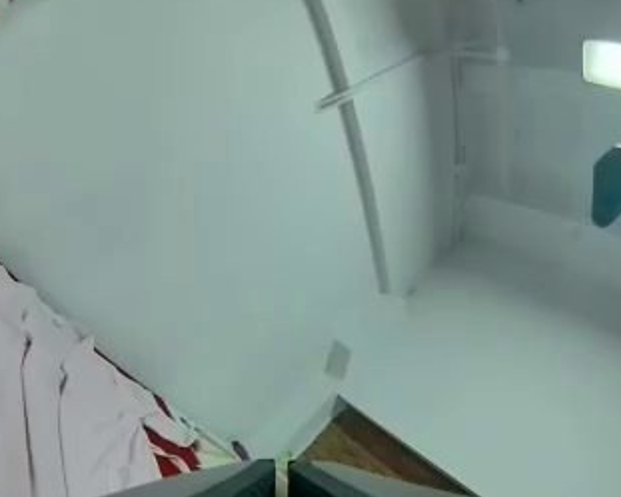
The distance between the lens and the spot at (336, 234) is five feet.
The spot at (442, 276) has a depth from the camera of seven feet.
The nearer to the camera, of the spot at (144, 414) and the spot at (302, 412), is the spot at (144, 414).
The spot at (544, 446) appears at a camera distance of four feet.
